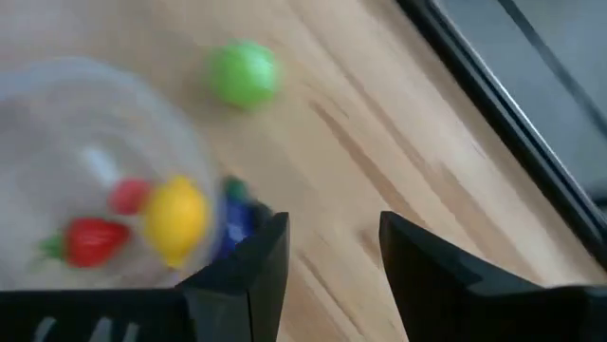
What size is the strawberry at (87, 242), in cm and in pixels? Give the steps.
Physical size ≈ 5.7 cm
Opposite edges: (43, 242), (124, 242)
Apparent size = 124 - 43 = 81 px
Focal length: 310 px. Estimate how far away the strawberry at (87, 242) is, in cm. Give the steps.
Depth = focal length * physical size / apparent size = 310 * 5.7 / 81 = 21.8 cm
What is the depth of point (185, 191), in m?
0.203
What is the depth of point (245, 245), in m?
0.079
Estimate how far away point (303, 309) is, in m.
0.248
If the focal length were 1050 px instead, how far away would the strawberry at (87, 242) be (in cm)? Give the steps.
Depth = focal length * physical size / apparent size = 1050 * 5.7 / 81 = 73.9 cm
